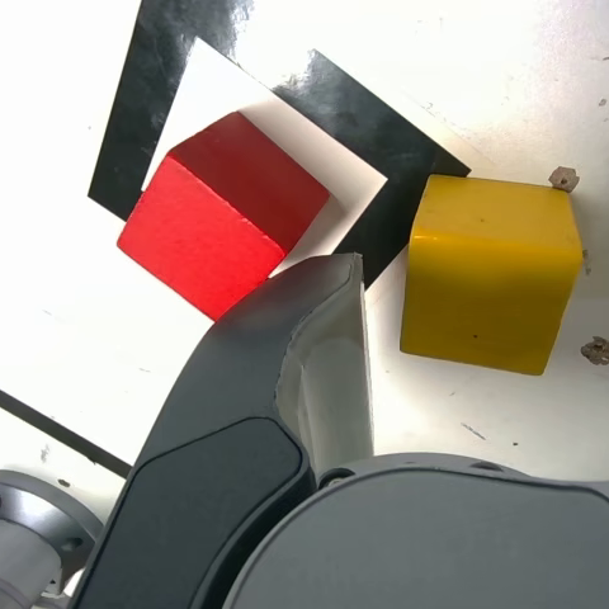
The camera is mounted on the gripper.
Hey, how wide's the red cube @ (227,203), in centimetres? 3.9 cm
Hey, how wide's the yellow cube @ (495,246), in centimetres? 3.9 cm
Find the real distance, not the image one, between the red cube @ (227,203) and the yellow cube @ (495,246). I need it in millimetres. 68 mm
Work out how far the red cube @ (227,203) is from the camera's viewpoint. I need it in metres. 0.128 m
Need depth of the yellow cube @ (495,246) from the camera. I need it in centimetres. 11.7 cm
